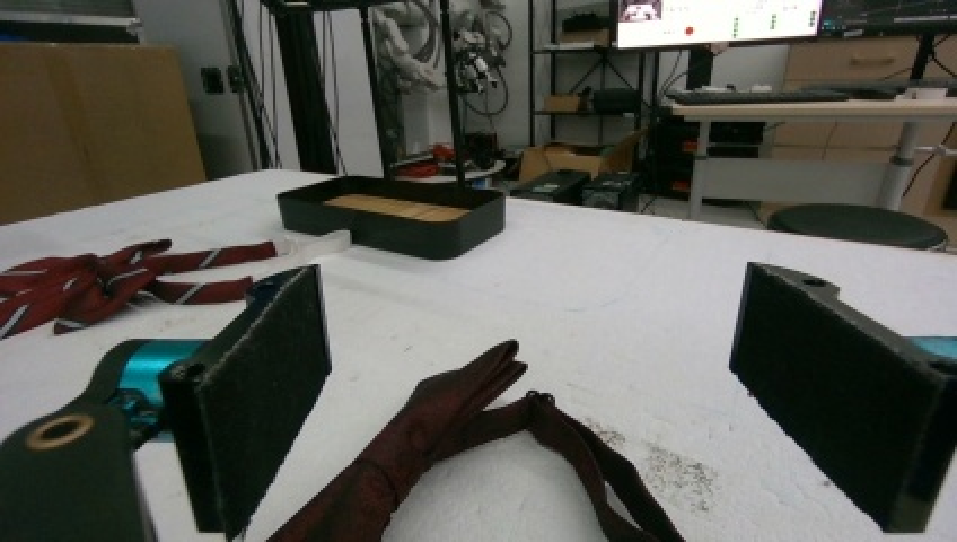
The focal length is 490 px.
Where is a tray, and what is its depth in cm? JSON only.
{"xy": [423, 222], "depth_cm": 35.6}
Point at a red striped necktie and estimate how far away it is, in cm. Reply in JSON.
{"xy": [75, 290], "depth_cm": 31.6}
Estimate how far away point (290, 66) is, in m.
1.433
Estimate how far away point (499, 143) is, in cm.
353.1
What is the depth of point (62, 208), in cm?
165.2
